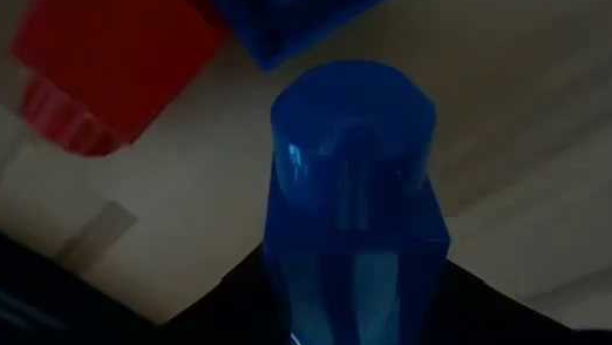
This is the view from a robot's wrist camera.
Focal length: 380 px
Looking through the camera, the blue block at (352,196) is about 6.3cm away.
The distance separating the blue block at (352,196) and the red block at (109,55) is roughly 5.6cm.
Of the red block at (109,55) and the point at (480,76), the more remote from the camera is the point at (480,76).
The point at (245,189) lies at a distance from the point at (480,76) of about 8.1cm.
